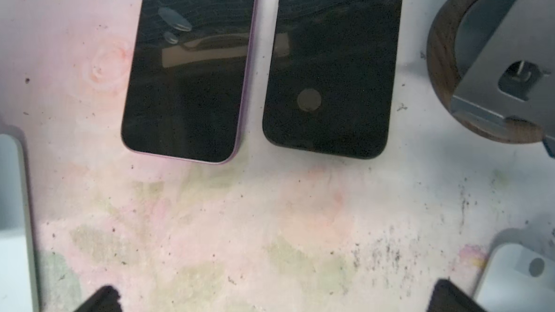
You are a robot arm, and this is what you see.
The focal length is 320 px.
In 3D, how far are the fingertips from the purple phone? 5.7 in.
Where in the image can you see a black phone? 339,28
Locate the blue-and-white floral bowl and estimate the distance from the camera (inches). I'd need a view that shows the blue-and-white floral bowl, and this one doesn't.
